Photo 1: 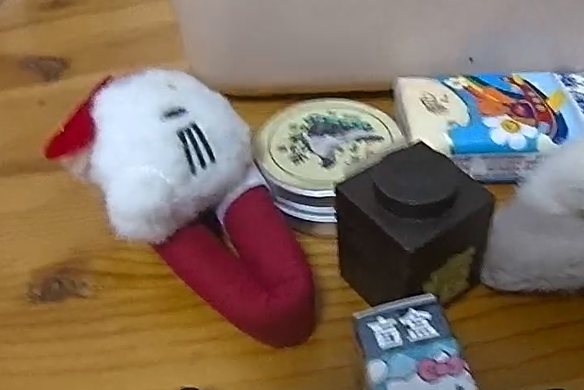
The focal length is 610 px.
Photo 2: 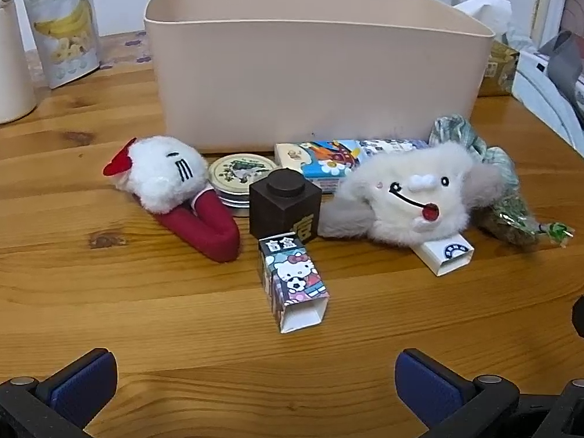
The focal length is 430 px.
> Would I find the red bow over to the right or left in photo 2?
Left.
